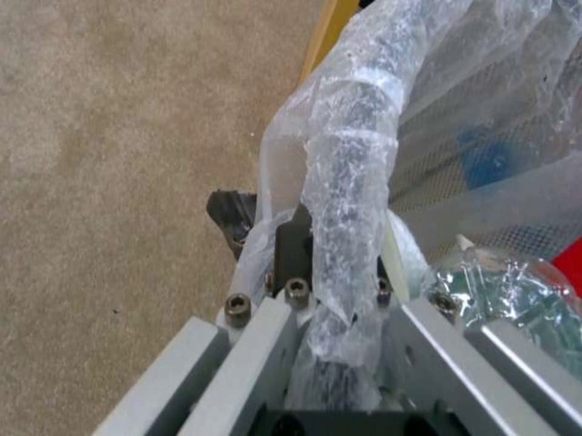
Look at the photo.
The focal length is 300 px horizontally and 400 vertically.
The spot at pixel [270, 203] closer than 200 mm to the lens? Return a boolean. True
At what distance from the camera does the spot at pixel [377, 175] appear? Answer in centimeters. Approx. 10.6 cm
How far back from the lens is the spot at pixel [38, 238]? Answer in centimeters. Approx. 36.1 cm
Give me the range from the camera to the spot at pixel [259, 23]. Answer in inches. Approx. 27.3 in
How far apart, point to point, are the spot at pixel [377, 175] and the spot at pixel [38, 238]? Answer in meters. Approx. 0.427 m
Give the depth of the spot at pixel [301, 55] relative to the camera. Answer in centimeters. Approx. 70.1 cm
